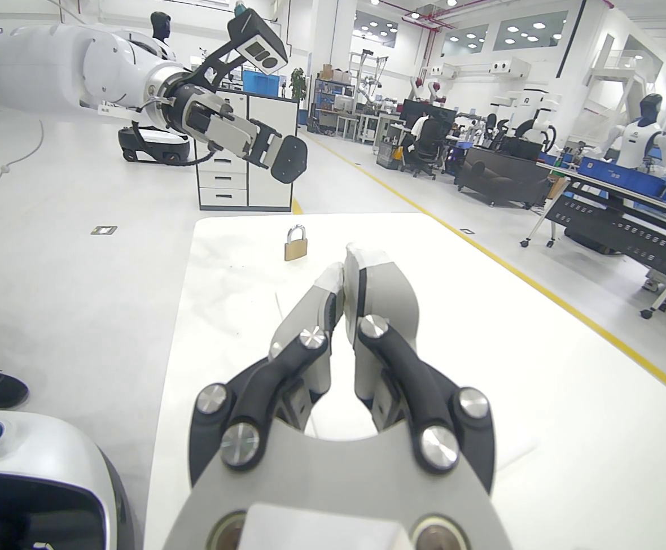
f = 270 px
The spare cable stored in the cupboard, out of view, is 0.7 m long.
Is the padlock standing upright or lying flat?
The padlock is standing upright.
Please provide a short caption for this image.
Robot gripper facing a brass-coloured padlock
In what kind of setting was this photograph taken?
It was taken in a bright indoor robotics laboratory or workshop.
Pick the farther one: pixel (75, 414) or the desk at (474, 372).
pixel (75, 414)
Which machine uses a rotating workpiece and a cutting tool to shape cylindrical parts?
A lathe
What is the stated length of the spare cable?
The spare cable is stated to be 0.7 m long.
